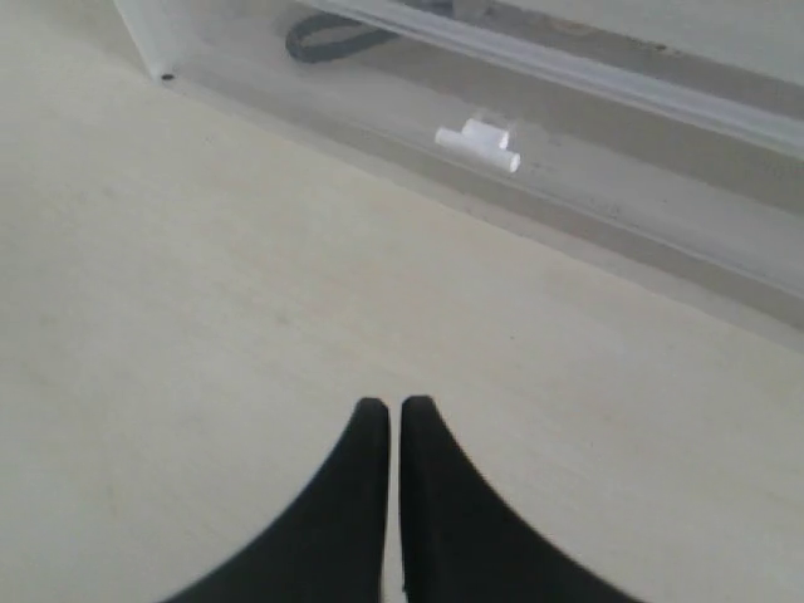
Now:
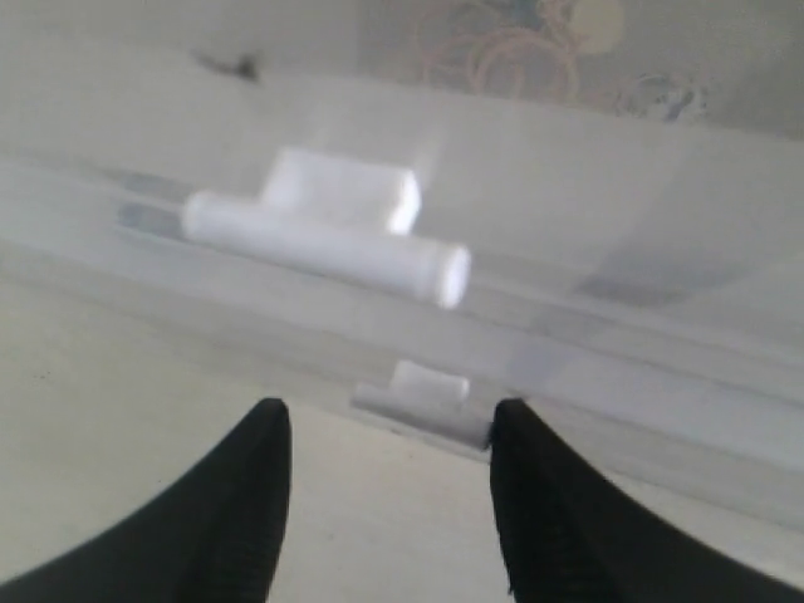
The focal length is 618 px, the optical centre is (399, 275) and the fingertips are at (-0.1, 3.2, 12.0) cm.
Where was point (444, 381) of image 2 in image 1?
[493, 132]
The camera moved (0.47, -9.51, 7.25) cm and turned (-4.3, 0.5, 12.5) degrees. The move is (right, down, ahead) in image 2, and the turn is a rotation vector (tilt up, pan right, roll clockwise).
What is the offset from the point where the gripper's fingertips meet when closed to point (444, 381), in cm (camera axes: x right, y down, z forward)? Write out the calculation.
Match in image 1: (493, 132)
Lens distortion: small
With the camera's turn undone = (493, 132) rotated by (4.3, -0.5, -12.5) degrees = (451, 66)
Shift in y = 66 − 381 = -315 px
Pixels from centre = 66 − 275 = -209 px
Depth = (focal length × move down − pixels from centre × move ahead) / shift = (618 × (-9.51) − (-209) × 7.25) / (-315) = (-5877.18 − (-1515.25)) / (-315) = -4361.93 / (-315) = 13.8 cm
Right of the camera = (x − centre x) × depth / focal length = (444 − 399) × 13.8 / 618 = 1.0 cm
Down from the camera = (y − centre y) × depth / focal length = (381 − 275) × 13.8 / 618 = 2.4 cm
Offset = (right, down, depth) − fingertips = (1.0, 2.4, 13.8) − (-0.1, 3.2, 12.0) = (1.1, -0.8, 1.8) cm
If I closed now, would that point be between the fingertips? no
